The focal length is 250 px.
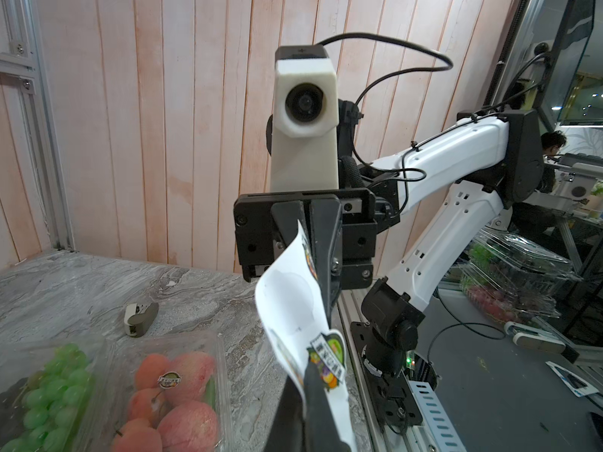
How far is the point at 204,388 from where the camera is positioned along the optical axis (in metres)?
0.31

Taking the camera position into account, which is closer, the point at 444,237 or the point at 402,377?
the point at 444,237

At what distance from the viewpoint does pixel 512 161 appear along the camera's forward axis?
34.6cm

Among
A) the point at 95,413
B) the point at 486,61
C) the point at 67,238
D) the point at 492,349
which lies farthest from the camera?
the point at 67,238

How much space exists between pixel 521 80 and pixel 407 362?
56.8cm

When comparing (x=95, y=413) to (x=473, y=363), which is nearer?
(x=95, y=413)

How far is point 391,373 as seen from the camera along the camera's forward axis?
41.5 centimetres

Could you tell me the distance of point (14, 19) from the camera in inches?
19.70

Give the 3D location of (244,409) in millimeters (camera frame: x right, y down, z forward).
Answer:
(-80, 238, 347)

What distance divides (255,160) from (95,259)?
439 mm

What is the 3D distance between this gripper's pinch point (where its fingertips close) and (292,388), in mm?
17

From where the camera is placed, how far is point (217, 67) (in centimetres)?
57.0

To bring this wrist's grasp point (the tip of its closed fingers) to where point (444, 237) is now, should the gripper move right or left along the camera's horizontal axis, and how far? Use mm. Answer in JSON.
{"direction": "right", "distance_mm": 219}

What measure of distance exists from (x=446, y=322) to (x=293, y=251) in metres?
0.64

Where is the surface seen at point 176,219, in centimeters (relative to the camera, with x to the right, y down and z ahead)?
(-32.6, -1.5, 66.4)

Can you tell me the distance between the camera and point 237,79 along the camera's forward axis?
1.893 feet

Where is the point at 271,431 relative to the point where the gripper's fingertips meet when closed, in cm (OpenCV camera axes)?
(-0.8, -0.3, -3.0)

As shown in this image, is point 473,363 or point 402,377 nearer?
point 402,377

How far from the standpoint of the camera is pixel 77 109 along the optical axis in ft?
1.90

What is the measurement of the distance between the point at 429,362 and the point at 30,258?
34.65 inches

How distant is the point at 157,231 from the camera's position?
2.206 feet

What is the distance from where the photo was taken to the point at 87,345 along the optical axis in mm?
325

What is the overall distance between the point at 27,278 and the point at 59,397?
15.41 inches

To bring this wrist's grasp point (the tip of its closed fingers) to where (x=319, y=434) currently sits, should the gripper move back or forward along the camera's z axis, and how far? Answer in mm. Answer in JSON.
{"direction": "back", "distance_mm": 36}

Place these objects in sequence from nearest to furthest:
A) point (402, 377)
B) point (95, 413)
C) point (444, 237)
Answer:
point (95, 413), point (444, 237), point (402, 377)

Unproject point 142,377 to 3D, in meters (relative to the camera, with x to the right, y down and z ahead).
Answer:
(-0.200, 0.179, 0.316)
